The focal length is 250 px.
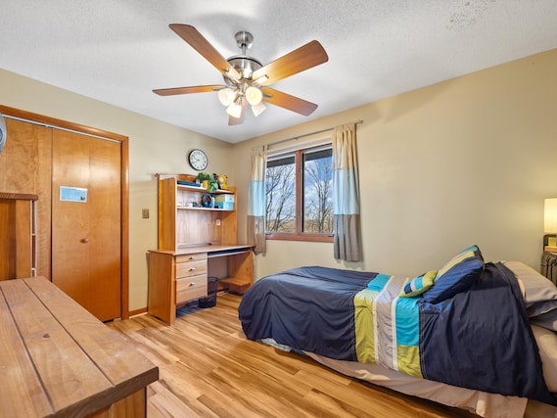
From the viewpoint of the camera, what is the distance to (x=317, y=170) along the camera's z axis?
135 inches

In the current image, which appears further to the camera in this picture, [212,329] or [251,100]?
[212,329]

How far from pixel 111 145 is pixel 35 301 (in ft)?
7.62

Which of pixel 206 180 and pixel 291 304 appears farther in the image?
pixel 206 180

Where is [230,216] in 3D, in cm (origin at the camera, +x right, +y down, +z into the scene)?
(-78, 13, 404)

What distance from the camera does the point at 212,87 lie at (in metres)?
1.89

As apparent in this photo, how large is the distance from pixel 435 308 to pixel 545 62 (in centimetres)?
219

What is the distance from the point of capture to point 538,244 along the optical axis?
204cm

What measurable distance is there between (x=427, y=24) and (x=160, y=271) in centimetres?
338

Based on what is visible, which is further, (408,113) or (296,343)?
(408,113)

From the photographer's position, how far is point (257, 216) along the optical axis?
377 cm

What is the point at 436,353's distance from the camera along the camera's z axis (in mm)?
1516

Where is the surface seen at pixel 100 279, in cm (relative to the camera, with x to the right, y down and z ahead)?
(-197, 78, 275)

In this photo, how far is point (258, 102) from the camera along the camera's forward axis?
6.02ft

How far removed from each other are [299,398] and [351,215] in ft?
6.06

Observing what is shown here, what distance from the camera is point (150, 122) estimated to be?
10.5ft

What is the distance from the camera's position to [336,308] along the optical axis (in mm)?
1911

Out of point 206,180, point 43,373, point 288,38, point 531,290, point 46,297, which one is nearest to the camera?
point 43,373

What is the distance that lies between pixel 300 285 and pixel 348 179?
141 centimetres

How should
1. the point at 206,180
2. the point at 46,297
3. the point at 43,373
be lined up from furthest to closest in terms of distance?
the point at 206,180 > the point at 46,297 > the point at 43,373

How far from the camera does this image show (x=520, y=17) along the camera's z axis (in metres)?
1.68

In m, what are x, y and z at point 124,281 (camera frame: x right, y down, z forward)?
(-1.81, 0.85, 2.92)

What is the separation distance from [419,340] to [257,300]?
1338 millimetres
